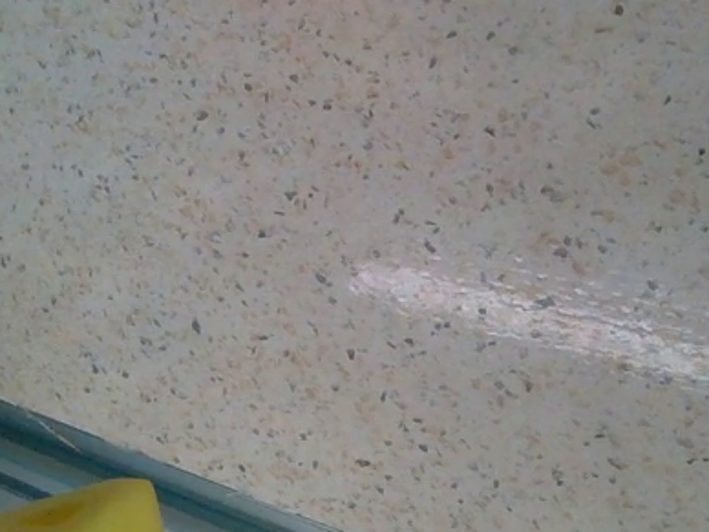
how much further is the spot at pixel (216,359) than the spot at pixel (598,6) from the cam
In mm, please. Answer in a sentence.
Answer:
The depth gap between the spot at pixel (598,6) and the farther spot at pixel (216,359) is 100 mm.
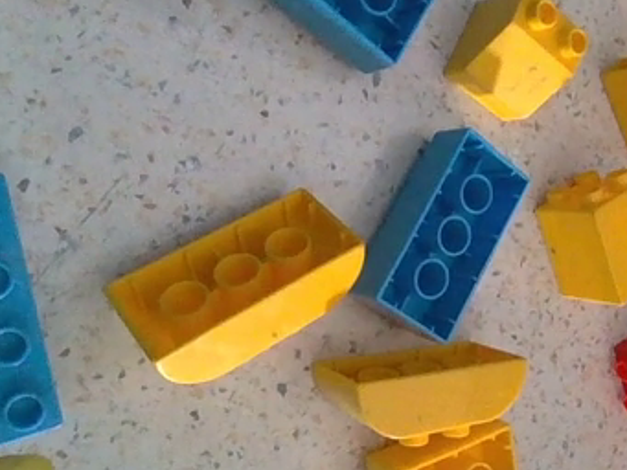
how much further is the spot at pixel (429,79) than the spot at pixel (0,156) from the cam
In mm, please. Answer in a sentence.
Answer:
The depth gap between the spot at pixel (0,156) and the farther spot at pixel (429,79) is 51 mm.
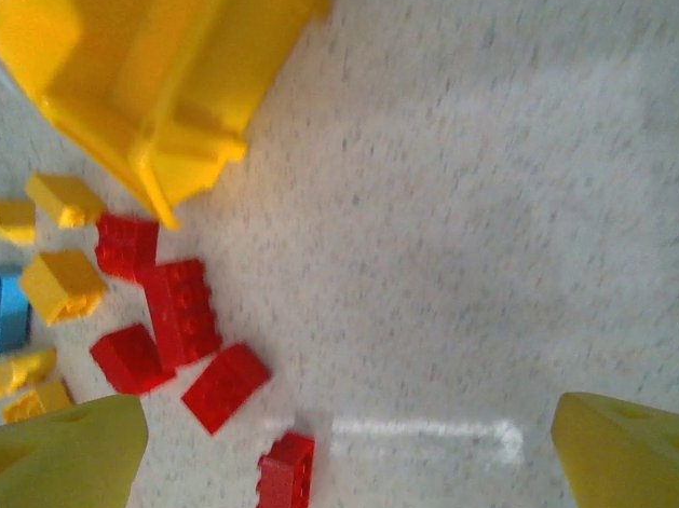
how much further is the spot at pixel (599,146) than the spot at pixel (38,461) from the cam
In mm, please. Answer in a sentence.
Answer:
The depth gap between the spot at pixel (38,461) and the farther spot at pixel (599,146) is 129 mm.
